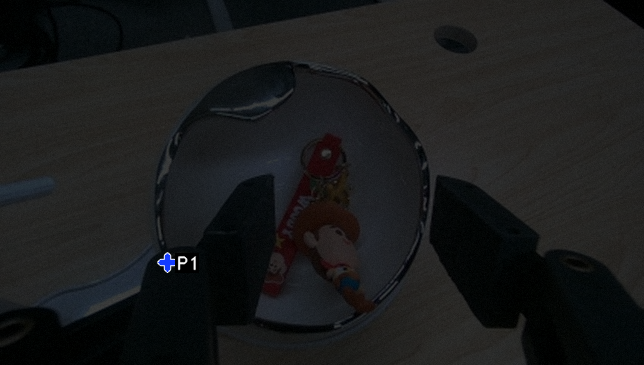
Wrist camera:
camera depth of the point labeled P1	7 cm
